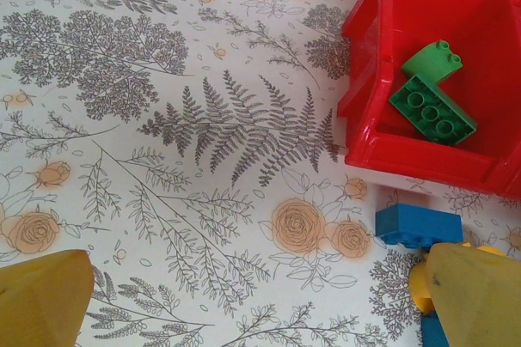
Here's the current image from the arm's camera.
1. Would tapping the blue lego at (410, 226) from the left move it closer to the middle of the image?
no
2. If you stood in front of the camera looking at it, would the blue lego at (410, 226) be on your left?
yes
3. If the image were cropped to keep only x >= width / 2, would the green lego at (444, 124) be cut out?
no
